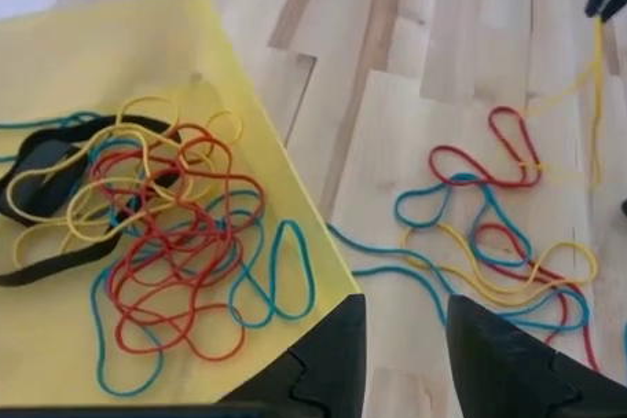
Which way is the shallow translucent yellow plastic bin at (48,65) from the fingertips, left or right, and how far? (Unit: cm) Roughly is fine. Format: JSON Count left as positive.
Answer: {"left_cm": 22}
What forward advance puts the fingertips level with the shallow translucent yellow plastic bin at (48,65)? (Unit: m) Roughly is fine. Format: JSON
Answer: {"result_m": 0.22}
